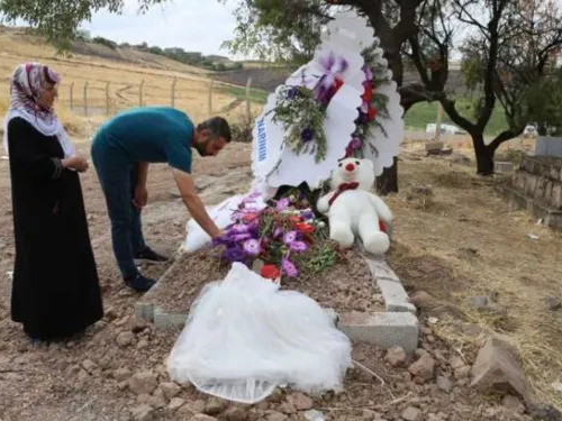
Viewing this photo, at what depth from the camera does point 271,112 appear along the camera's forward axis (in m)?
5.66

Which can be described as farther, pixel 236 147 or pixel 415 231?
pixel 236 147

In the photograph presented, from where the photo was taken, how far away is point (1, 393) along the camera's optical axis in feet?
10.5

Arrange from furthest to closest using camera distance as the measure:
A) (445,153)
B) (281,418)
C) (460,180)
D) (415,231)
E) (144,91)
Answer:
(144,91)
(445,153)
(460,180)
(415,231)
(281,418)

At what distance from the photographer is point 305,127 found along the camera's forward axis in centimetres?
532

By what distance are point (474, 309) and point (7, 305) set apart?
2.99 metres

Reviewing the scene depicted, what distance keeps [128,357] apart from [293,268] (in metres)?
1.10

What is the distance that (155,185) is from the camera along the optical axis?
329 inches

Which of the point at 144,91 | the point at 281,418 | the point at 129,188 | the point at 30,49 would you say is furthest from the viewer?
the point at 30,49

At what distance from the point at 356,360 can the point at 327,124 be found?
2.41m

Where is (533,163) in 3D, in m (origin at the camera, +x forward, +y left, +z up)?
(8.58, -3.20, 0.60)

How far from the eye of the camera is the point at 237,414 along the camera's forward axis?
2926mm

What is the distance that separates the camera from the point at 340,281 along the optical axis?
4028 millimetres

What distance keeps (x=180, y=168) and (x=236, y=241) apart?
69 cm

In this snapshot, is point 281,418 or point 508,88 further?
point 508,88

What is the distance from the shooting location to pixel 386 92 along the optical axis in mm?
5784

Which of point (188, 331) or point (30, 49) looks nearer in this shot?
point (188, 331)

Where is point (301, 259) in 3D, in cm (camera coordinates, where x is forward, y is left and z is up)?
(419, -13, -31)

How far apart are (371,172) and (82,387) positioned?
8.99ft

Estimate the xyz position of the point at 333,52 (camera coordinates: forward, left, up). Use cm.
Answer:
(558, -43, 131)

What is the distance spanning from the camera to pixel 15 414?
3027 mm

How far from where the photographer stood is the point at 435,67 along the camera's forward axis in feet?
38.6

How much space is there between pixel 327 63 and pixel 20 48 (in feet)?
214
